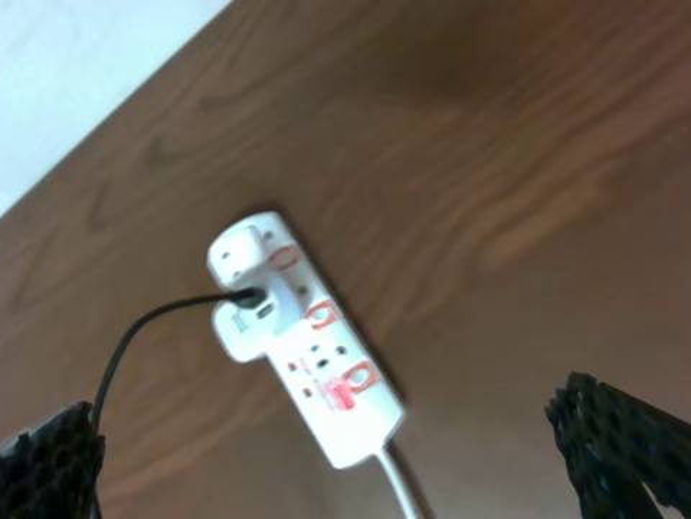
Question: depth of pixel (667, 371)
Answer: 31.1 centimetres

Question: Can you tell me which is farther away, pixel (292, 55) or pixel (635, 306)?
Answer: pixel (292, 55)

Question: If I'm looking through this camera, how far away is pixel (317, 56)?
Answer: 41.0 centimetres

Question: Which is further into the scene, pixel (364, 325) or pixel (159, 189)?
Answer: pixel (159, 189)

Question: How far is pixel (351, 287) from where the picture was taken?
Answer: 37.5 centimetres

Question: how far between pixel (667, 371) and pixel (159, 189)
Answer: 42.9 centimetres

